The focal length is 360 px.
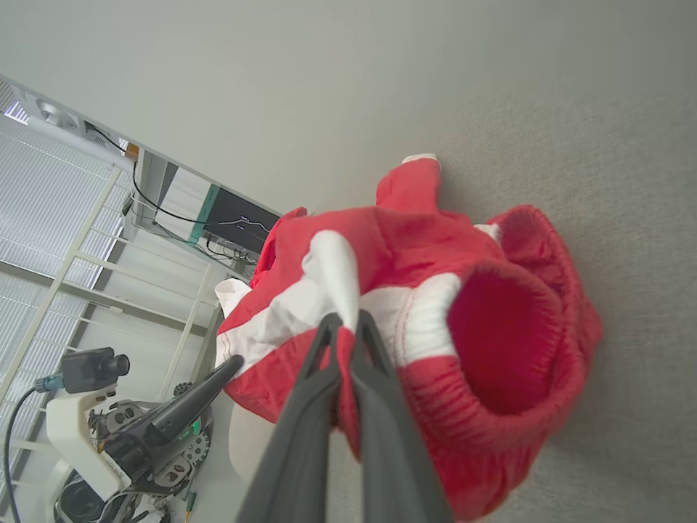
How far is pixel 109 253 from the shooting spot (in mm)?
2625

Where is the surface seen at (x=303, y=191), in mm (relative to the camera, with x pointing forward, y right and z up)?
(1099, -137, 209)

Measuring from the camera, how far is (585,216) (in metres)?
0.202

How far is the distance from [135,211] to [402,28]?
1.413 m

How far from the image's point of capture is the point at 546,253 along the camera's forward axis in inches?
6.97

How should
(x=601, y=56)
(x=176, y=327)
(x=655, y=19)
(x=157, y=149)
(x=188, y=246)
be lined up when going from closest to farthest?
(x=655, y=19)
(x=601, y=56)
(x=157, y=149)
(x=188, y=246)
(x=176, y=327)

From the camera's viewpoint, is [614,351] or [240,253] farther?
[240,253]

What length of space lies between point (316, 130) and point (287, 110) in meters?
0.079

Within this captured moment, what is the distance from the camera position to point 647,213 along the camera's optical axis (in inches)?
6.90

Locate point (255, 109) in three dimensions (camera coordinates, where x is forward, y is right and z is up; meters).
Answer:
(0.866, -0.217, 0.355)

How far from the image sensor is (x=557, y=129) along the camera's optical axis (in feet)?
0.811

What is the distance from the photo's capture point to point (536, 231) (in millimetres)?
186

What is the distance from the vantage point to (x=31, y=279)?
236.6 centimetres

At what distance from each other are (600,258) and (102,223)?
3153 millimetres

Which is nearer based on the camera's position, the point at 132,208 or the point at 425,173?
the point at 425,173

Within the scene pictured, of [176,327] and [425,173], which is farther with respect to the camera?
[176,327]

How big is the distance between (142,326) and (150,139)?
2.064 m

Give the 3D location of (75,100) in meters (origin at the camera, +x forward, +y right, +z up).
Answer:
(0.965, -0.732, 0.433)

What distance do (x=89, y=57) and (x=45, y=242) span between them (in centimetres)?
228.1

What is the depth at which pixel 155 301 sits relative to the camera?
8.919 ft

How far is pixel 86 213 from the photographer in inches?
103.83

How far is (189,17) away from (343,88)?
318 millimetres

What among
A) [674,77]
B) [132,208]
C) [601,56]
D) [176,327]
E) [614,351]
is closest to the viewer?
[614,351]
